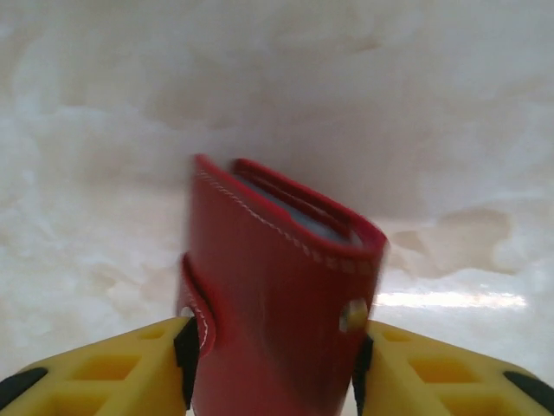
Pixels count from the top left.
What's the camera depth reading for the red card holder seen at (x=277, y=295)? In centimetres, please. Answer in a sentence.
Seen from the camera, the red card holder seen at (x=277, y=295) lies at a depth of 8.1 cm.
From where this photo was taken, how far away is pixel (x=428, y=111)? In centimetres, please. Answer in a sentence.
By my estimate, pixel (x=428, y=111) is 11.2 cm from the camera.
What distance is pixel (x=197, y=119) from the camera at? In centimetres, please. Tell me briefly.
The z-distance from the camera to pixel (x=197, y=119) is 12.7 cm.
How far off is pixel (x=421, y=91) from whoever took this picture? In centimetres, please. Tell me briefly.
Measured from the camera, pixel (x=421, y=91) is 11.1 cm away.
What's the extra depth of pixel (x=147, y=125) beyond pixel (x=308, y=373)? In centimetres, please. Tell me briefly.
The extra depth of pixel (x=147, y=125) over pixel (x=308, y=373) is 5.4 cm.
What distance separates pixel (x=544, y=153) from the camera? In centimetres, please. Tell me briefly.
From the lens, pixel (x=544, y=153) is about 11.0 cm away.
Could you estimate how far pixel (x=195, y=373) is from the camera? In centimetres, please. Tell me briefly.
Pixel (x=195, y=373) lies at roughly 9.1 cm from the camera.
